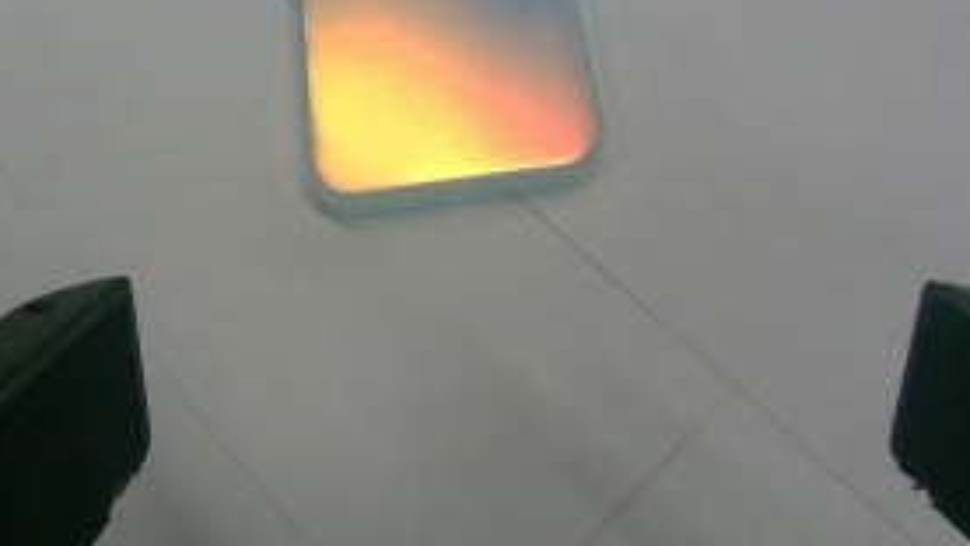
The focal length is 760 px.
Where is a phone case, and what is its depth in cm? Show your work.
Position in the image: (446, 61)
Opposite edges: (306, 31), (571, 12)
Apparent size = sqrt((571 - 306)^2 + (31 - 12)^2) = 266 px
True size: about 7.4 cm
Depth = focal length * true size / apparent size = 760 * 7.4 / 266 = 21.1 cm
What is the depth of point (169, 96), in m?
0.212
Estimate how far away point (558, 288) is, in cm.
18.4
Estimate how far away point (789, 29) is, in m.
0.205
